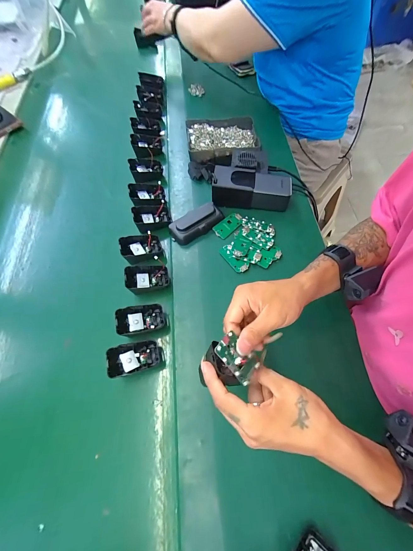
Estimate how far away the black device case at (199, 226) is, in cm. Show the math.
Edges: (173, 238), (218, 208)
True size ~ 10.4 cm
Size in the image = sqrt((218 - 173)**2 + (238 - 208)**2) = 54 px
Focal length ~ 250 px
Distance from the camera = focal length * true size / size in the image = 250 * 10.4 / 54 = 48.1 cm
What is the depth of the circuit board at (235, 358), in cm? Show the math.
Edges: (217, 343), (256, 369)
True size ~ 5.2 cm
Size in the image = sqrt((256 - 217)**2 + (369 - 343)**2) = 47 px
Distance from the camera = focal length * true size / size in the image = 250 * 5.2 / 47 = 27.7 cm
